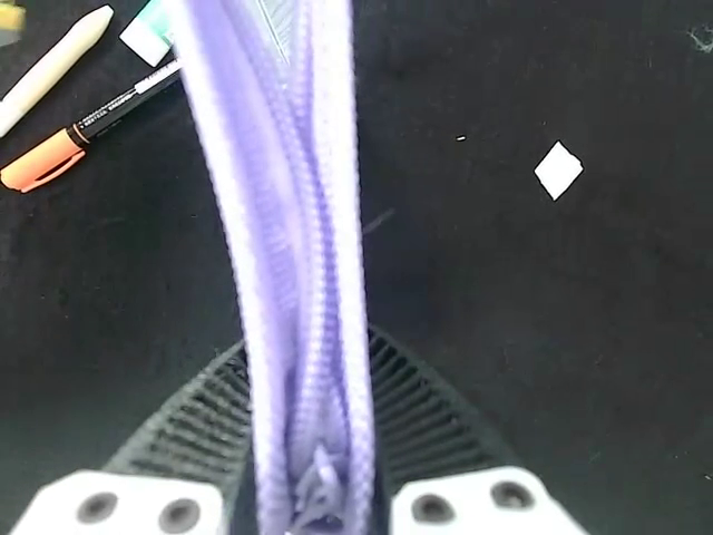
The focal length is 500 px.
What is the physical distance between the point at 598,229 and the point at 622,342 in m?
0.07

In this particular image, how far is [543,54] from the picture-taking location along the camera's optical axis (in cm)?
26.8

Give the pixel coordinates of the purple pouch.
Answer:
(295, 223)

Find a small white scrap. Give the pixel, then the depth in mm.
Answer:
(557, 169), 273 mm

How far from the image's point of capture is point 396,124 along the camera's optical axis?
267mm

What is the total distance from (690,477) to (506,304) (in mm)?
151

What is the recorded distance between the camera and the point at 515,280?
27.7 cm

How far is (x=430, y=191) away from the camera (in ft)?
0.89

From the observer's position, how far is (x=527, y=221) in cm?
27.4

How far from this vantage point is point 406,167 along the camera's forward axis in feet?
0.88

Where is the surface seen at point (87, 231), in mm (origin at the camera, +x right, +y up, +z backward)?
(-135, 16, -262)

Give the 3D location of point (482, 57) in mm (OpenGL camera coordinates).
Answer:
(70, 108, -267)

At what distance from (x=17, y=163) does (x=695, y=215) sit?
1.170 ft

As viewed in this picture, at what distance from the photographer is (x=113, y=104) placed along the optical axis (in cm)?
25.7

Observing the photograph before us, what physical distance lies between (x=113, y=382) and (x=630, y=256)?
287mm

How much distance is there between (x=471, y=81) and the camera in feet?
0.88
